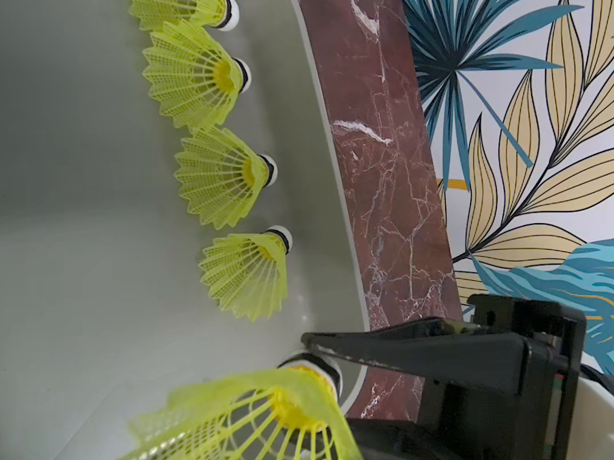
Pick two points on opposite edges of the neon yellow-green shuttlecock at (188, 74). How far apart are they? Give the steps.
Actual size ≈ 6.0 cm
Edges: (160, 108), (216, 42)
Apparent size = √((216 - 160)² + (108 - 42)²) = 87 px
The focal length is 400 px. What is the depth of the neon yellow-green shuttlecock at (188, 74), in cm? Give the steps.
Distance = focal length · actual size / apparent size = 400 · 6.0 / 87 = 27.6 cm
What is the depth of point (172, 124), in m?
0.28
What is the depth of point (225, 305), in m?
0.30
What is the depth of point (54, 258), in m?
0.22
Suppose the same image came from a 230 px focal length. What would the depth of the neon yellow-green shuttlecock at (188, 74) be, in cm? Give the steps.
Distance = focal length · actual size / apparent size = 230 · 6.0 / 87 = 15.9 cm
